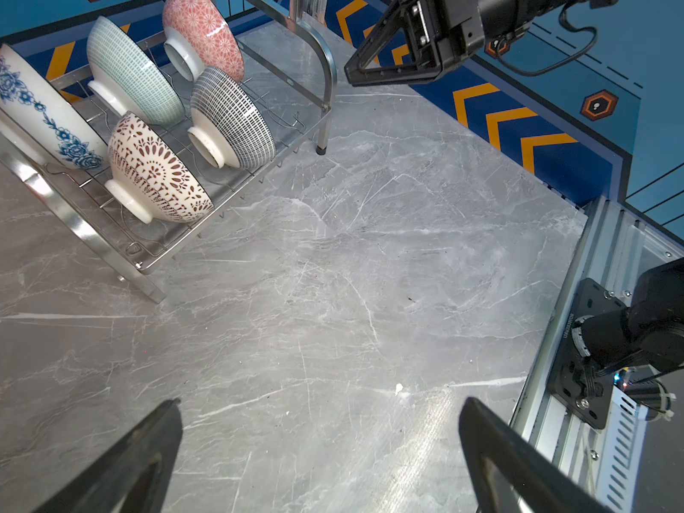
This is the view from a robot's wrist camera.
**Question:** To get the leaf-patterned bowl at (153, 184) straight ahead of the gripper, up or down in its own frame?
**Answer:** Shift up.

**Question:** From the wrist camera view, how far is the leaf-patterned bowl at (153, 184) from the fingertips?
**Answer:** About 245 mm straight-line.

